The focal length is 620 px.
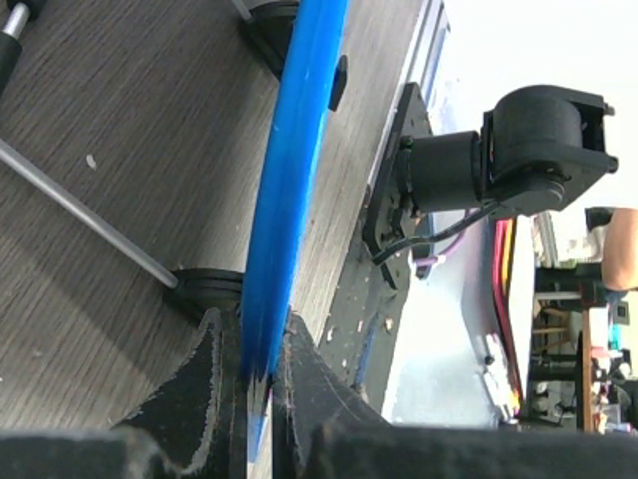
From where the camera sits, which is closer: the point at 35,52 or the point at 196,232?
the point at 35,52

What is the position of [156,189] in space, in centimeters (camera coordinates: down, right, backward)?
(-2.0, -6.7, -25.1)

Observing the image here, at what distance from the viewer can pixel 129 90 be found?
0.790ft

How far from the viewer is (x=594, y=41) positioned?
2.504 feet

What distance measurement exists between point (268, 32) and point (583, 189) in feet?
0.84

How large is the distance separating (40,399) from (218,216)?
12.4 cm

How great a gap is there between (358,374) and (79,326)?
0.801 feet

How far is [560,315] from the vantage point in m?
3.75

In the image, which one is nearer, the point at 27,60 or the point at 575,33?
the point at 27,60

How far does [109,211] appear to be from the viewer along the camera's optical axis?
8.88 inches

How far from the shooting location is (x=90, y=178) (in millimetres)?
218

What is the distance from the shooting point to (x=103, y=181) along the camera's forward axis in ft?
0.73

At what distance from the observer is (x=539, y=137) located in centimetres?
43.0

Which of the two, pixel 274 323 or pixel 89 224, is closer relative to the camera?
pixel 274 323

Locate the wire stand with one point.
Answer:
[62, 199]

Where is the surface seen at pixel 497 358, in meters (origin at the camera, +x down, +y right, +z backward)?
(0.152, 0.225, -0.803)

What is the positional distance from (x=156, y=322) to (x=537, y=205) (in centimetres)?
31.2

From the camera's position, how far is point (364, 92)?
48.1 centimetres
